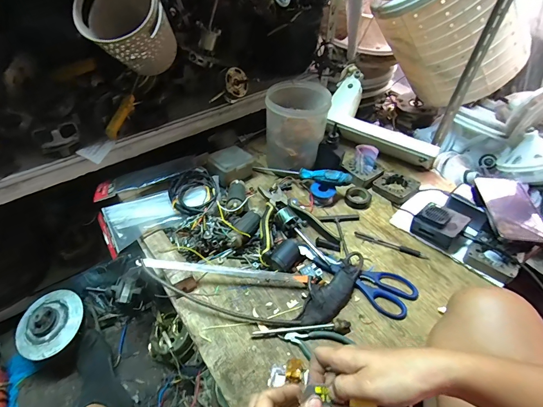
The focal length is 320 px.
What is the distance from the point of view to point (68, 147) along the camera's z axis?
637 millimetres

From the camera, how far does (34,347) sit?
677 millimetres

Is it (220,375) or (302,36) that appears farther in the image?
(302,36)

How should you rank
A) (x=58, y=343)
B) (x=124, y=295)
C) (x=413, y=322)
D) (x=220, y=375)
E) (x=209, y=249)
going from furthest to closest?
(x=124, y=295)
(x=58, y=343)
(x=209, y=249)
(x=413, y=322)
(x=220, y=375)

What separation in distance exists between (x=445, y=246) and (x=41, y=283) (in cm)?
99.5

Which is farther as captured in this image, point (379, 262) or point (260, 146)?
point (260, 146)

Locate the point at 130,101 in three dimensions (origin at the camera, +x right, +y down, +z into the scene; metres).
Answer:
(-0.303, -0.219, 0.669)

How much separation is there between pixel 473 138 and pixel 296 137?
1.810 feet

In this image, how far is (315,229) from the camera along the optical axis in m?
0.647

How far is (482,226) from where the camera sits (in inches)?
24.51

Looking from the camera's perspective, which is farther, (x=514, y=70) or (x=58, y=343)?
(x=514, y=70)

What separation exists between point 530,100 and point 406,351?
0.816m

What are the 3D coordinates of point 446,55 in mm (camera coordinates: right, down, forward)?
(422, -358, 802)

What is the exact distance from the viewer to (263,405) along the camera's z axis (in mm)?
326

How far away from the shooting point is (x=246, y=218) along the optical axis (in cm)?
62.5

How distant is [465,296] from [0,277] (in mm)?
1007

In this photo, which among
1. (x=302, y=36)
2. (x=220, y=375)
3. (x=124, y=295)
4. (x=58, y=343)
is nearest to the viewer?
(x=220, y=375)

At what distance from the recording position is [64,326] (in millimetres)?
700

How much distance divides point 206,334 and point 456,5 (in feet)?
2.706

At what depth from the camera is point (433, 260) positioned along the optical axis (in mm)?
609

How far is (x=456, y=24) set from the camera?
0.734 m

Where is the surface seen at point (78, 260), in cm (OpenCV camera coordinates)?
(-50.8, 14.9, 81.0)

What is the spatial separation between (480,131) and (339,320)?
67.7 centimetres
